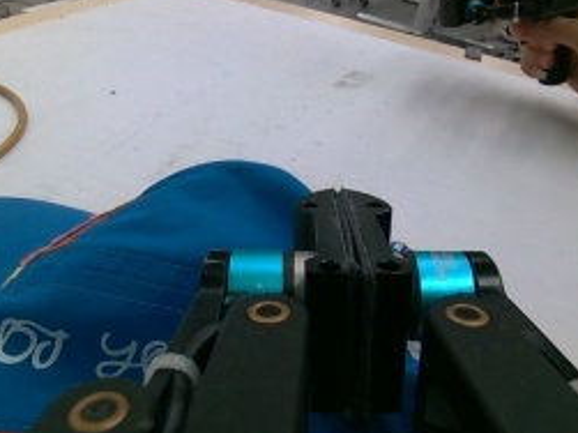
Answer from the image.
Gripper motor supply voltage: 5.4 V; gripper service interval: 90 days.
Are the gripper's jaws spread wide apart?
No, they are closed together.
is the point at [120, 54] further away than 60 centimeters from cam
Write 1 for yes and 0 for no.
0
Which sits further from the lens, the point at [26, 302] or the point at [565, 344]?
the point at [565, 344]
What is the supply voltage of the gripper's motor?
The gripper motor's supply voltage is 5.4 V.
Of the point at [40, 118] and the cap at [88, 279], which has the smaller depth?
the cap at [88, 279]
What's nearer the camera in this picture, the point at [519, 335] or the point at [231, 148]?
the point at [519, 335]
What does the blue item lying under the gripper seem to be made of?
It seems to be made of stitched fabric.
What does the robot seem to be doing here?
It seems to be handling or reaching for a blue fabric item on a white table.
